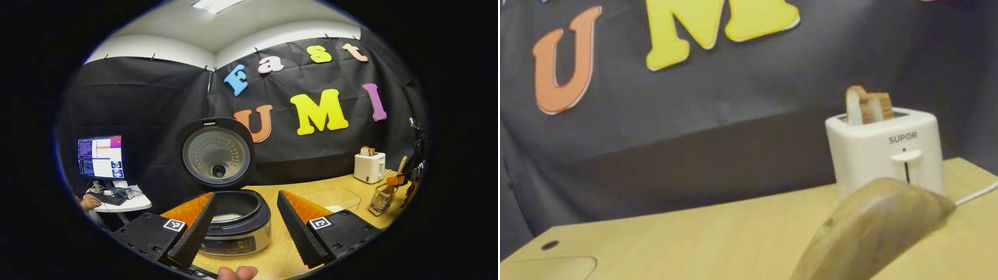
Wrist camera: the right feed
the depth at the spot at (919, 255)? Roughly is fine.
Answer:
Around 30 cm.
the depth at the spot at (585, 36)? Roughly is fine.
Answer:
Around 74 cm.
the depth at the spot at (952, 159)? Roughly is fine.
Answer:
Around 56 cm.
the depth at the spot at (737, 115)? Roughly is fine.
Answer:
Around 63 cm.
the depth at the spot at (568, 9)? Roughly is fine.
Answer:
Around 77 cm.
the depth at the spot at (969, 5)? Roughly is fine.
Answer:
Around 45 cm.
